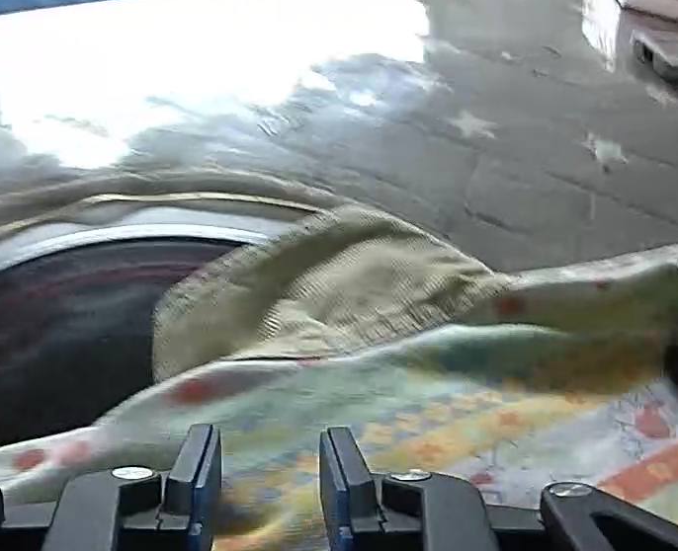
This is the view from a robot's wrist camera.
1. How far would I have to move to get from the spot at (279, 367) to the spot at (130, 168) in a straight line?
Options: 14.0 cm | 41.0 cm | 28.7 cm | 20.0 cm
14.0 cm
2. I'd like to know the distance between the spot at (116, 420) and the spot at (442, 244).
Options: 13.2 cm | 24.5 cm | 83.7 cm | 45.2 cm
13.2 cm
3. Of the spot at (442, 244) and the spot at (279, 367), is the latter farther from the camera?
Options: Yes | No
No
4. For this photo, is the spot at (130, 168) or the spot at (116, 420) closer to the camera?
Options: the spot at (130, 168) | the spot at (116, 420)
the spot at (116, 420)
5. Could you estimate how far the spot at (484, 172) is from the camera?
Options: 32.7 cm | 57.2 cm
32.7 cm
6. Looking at this photo, is the spot at (362, 30) or the spot at (298, 446) farther from where the picture was taken?
Options: the spot at (298, 446) | the spot at (362, 30)
the spot at (362, 30)
